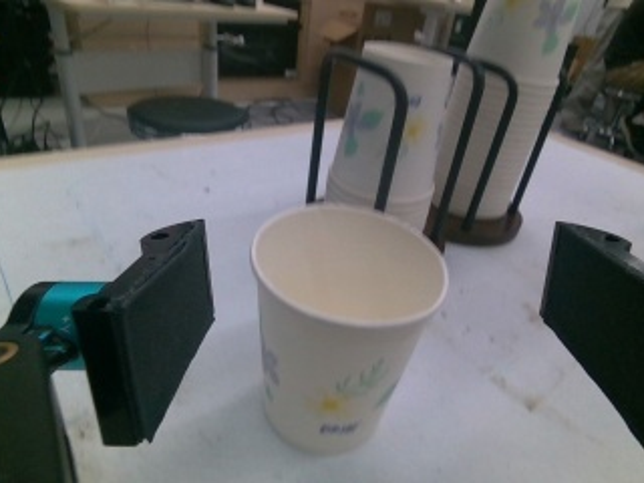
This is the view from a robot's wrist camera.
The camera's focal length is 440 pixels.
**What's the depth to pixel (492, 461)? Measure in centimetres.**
about 18.2 centimetres

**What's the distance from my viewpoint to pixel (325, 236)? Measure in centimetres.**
about 18.6 centimetres

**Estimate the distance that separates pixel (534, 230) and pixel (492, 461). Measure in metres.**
about 0.242 metres

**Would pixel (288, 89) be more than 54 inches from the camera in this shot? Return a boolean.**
true

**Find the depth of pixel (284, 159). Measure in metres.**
about 0.432 metres

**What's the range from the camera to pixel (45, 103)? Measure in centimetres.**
about 207.7 centimetres

